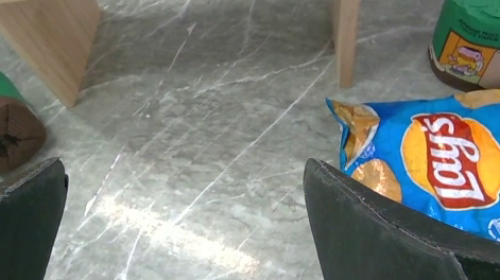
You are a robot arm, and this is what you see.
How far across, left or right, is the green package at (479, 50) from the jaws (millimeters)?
290 mm right
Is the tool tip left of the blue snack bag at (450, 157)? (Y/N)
Y
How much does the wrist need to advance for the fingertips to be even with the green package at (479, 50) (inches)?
9.6 in
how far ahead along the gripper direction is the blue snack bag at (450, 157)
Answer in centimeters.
15.4 cm
